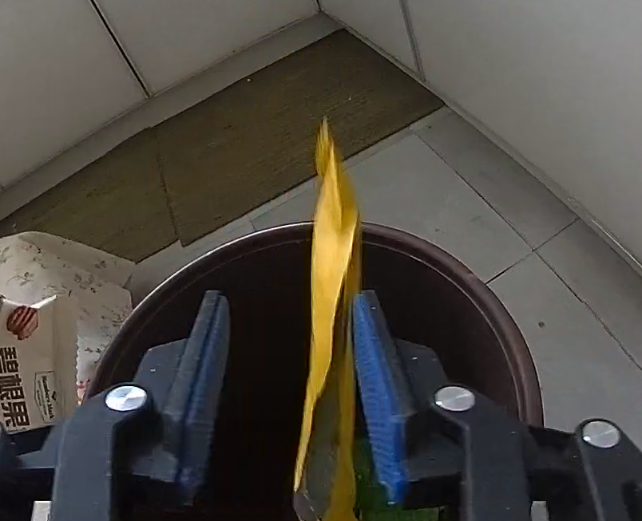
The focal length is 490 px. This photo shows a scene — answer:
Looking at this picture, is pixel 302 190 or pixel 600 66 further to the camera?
pixel 302 190

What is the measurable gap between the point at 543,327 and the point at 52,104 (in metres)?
0.939

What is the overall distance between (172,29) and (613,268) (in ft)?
2.825

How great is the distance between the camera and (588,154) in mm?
417

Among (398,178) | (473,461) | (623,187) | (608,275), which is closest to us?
(473,461)

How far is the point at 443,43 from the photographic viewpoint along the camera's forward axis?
0.567m

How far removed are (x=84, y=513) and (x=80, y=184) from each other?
41.57 inches

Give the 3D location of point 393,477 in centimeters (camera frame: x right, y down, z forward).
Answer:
(1.2, 3.5, 7.4)

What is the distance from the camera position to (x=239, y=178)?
82.4 cm

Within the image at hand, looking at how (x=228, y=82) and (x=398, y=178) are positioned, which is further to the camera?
(x=228, y=82)

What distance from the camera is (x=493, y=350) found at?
0.808 ft

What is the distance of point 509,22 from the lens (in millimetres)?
415

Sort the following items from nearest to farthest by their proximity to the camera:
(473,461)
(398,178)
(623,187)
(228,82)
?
(473,461) < (623,187) < (398,178) < (228,82)

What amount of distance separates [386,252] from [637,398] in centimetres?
36.2

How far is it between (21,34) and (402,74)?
2.404 feet

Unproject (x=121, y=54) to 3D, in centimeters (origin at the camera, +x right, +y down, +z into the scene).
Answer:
(-38.9, -39.4, 84.3)

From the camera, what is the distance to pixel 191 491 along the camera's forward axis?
6.8 cm

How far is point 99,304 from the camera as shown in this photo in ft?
1.586

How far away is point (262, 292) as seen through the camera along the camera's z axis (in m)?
0.341

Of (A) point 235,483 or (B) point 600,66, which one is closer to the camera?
(B) point 600,66

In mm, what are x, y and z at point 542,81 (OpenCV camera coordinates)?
(220, -166, 423)

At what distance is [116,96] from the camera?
900 millimetres

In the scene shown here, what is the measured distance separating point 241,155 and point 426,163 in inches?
13.25
